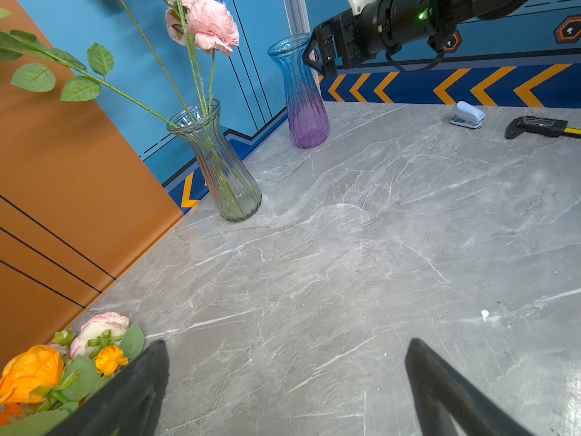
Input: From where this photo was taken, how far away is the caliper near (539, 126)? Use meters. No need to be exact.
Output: Somewhere near 0.45 meters.
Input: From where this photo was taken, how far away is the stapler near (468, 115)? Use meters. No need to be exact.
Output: Somewhere near 0.51 meters.
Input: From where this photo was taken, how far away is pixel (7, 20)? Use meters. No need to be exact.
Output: Somewhere near 0.35 meters.
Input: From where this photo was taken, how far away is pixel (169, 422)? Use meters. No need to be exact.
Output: Somewhere near 0.32 meters.
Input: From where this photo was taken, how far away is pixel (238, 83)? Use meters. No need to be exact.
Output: Somewhere near 0.67 meters.
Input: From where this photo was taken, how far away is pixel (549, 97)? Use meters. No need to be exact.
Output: Somewhere near 0.53 meters.
